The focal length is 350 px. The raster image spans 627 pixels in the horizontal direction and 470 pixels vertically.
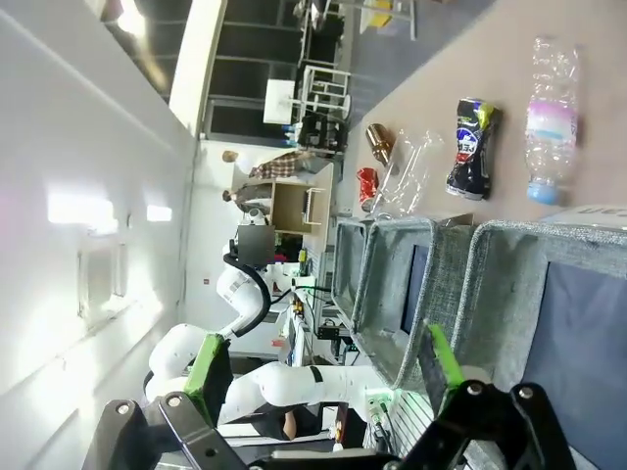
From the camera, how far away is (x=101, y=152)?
260.3cm

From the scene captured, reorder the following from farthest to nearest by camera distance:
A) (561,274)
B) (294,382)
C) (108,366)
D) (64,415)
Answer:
1. (108,366)
2. (64,415)
3. (294,382)
4. (561,274)

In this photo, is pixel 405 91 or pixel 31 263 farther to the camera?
pixel 31 263

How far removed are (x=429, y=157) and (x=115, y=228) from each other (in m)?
3.193

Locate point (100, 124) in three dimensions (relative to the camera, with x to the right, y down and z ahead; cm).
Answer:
(-181.6, -99.8, 251.4)

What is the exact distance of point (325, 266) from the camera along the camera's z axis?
2378 mm

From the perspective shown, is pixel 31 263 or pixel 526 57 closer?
pixel 526 57

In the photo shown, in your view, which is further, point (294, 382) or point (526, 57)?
point (294, 382)

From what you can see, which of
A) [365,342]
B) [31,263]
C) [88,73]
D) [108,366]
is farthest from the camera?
[108,366]

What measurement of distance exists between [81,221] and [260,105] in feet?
11.421

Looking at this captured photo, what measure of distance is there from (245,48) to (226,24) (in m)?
0.520

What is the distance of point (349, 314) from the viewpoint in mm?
804

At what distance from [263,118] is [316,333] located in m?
3.708

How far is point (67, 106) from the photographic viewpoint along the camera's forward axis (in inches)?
77.45

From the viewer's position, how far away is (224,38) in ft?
15.509

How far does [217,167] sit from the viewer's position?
5.061 meters

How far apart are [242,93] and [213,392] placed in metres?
5.613

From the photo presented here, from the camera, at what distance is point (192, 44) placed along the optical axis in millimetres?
4487

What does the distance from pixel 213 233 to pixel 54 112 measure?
10.812ft

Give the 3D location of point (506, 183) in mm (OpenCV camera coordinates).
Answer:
(240, -73, 392)

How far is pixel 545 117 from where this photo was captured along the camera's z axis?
0.260 metres

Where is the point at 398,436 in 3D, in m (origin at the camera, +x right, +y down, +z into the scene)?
(0.236, 0.544, 0.871)

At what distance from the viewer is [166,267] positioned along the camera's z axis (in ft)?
14.773
